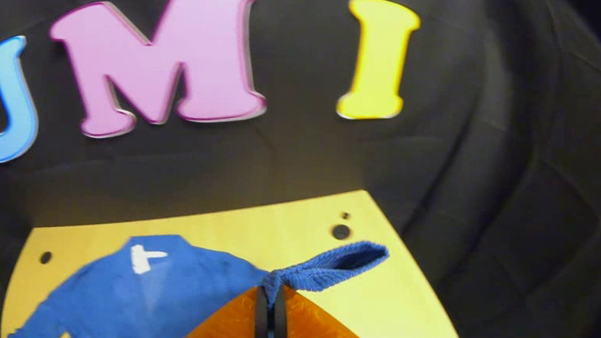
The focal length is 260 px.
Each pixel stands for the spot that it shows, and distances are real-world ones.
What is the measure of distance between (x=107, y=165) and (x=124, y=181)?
63 mm

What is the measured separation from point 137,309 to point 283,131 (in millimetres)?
518

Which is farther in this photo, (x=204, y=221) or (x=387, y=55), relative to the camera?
(x=204, y=221)

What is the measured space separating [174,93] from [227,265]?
399mm

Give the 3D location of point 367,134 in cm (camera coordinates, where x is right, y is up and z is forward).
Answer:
(16.0, 9.3, 58.1)

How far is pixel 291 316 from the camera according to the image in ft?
0.31

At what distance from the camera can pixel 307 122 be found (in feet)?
1.67

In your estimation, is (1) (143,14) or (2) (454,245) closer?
(1) (143,14)

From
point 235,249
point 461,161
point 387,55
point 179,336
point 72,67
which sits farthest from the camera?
point 461,161

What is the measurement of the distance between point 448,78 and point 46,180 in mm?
1031

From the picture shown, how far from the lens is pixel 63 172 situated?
15.02 inches

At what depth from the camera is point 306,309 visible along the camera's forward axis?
10.2 cm

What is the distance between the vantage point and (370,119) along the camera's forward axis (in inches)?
21.70

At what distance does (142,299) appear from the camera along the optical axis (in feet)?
1.23

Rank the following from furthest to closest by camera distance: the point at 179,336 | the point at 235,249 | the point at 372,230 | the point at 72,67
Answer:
the point at 372,230 > the point at 235,249 > the point at 179,336 > the point at 72,67

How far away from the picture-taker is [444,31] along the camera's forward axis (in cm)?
43.5

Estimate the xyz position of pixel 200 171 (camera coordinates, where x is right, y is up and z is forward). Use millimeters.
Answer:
(-216, -4, 517)

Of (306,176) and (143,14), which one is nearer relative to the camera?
(143,14)

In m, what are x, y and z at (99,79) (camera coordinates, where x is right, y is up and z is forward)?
(-0.328, 0.182, 0.301)

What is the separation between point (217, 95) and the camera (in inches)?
15.82

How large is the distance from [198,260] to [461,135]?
83.1 centimetres

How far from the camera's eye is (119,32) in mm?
265

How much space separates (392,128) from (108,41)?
2.059 feet
